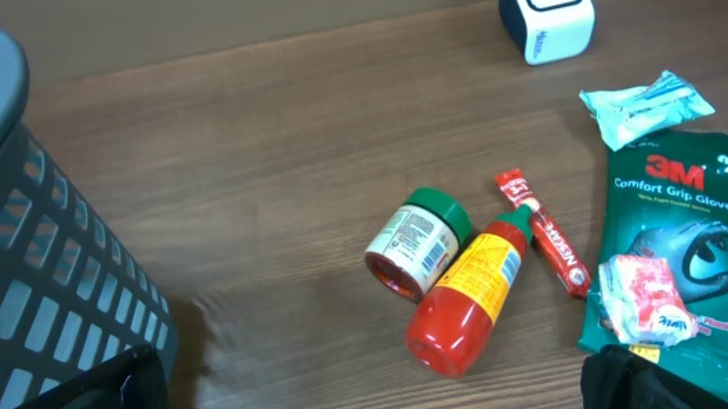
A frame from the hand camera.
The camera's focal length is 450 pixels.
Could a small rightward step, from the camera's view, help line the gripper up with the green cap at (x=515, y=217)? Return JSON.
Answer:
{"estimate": "yes"}
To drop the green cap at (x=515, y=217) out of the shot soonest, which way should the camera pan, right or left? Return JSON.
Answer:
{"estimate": "left"}
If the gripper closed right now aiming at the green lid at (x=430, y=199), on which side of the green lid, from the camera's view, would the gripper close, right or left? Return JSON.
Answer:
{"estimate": "left"}
